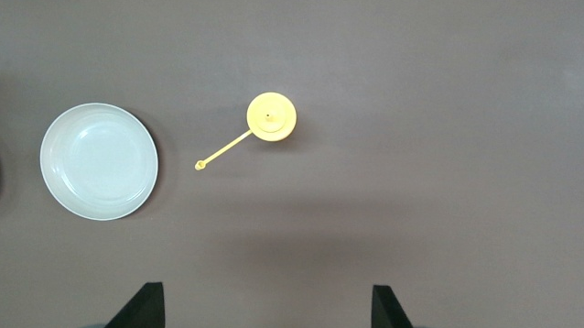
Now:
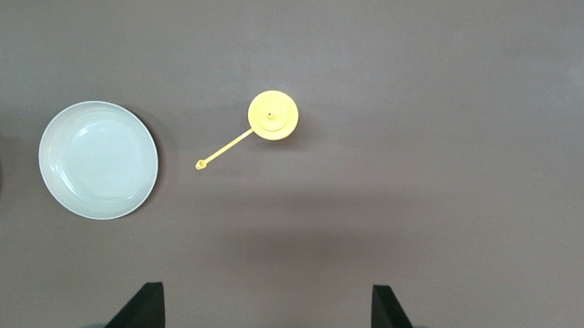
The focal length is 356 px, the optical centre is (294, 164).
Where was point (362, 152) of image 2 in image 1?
[360, 153]
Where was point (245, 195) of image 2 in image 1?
[244, 196]
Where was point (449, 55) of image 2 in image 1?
[446, 57]
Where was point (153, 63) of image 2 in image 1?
[153, 66]
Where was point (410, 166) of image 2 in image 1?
[408, 167]
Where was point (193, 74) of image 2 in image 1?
[193, 77]
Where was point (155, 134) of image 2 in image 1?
[155, 135]
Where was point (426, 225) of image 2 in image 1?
[423, 226]
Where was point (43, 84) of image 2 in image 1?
[45, 87]
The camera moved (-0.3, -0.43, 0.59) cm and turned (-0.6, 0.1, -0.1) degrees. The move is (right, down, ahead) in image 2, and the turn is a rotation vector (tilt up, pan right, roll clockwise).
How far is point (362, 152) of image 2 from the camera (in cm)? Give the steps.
Same point in image 1: (360, 153)
Lens distortion: small
Corrected for the turn = (360, 153) rotated by (0.6, -0.1, 0.1) degrees = (359, 149)
Parallax in x = 359 - 362 = -3 px, too small to triangulate
Estimated depth: about 61.0 cm
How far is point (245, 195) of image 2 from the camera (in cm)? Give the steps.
Same point in image 1: (244, 196)
Lens distortion: small
Corrected for the turn = (244, 196) rotated by (0.6, -0.1, 0.1) degrees = (243, 192)
Parallax in y = 192 - 195 = -3 px, too small to triangulate
Estimated depth: about 61.7 cm
